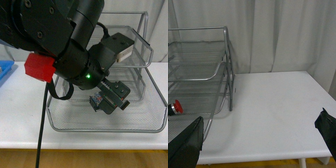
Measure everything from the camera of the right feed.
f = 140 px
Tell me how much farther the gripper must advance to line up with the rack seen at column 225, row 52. 40.7 cm more.
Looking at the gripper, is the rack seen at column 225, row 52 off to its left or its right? The rack seen at column 225, row 52? left.
